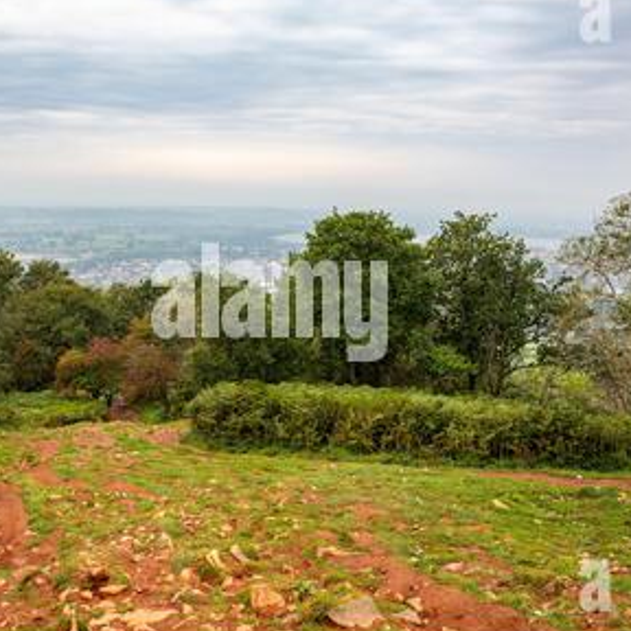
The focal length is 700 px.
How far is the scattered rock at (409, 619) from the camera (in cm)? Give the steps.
Opposite edges: (395, 613), (421, 625)
Actual size ≈ 37.2 cm
Size in pixels = sqrt((421 - 395)^2 + (625 - 613)^2) = 29 px
Depth = focal length * actual size / size in pixels = 700 * 37.2 / 29 = 897.9 cm
